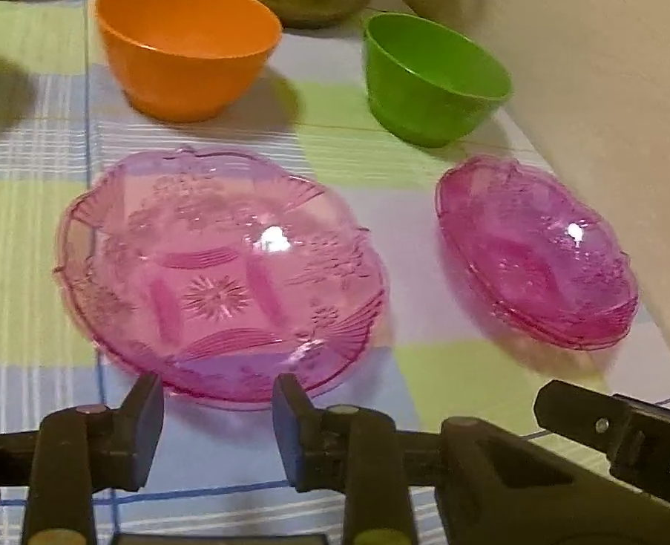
Which is farther from the spot the photo was taken from, the spot at pixel x=24, y=289 or the spot at pixel x=645, y=128?

the spot at pixel x=645, y=128

The spot at pixel x=81, y=87 or the spot at pixel x=313, y=321: which one is farther away from the camera?

the spot at pixel x=81, y=87

Length of the straight line joining the spot at pixel x=55, y=287 and the spot at pixel x=81, y=87?

8.5 inches

Which has the lower depth value, the spot at pixel x=55, y=287 or the spot at pixel x=415, y=224?

the spot at pixel x=55, y=287

Work out how far the spot at pixel x=172, y=268 is from the camera's viewpoint.

12.8 inches

